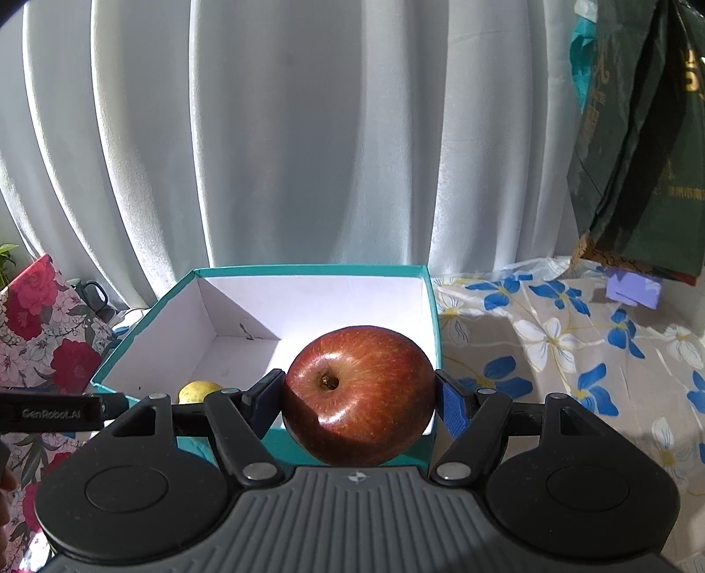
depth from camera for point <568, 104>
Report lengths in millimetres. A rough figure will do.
352
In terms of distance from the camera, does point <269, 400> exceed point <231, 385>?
No.
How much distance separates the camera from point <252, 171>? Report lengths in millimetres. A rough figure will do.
406
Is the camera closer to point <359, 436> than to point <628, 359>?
Yes.
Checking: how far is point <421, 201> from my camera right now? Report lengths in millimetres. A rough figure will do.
467
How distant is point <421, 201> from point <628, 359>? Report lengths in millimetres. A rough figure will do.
373
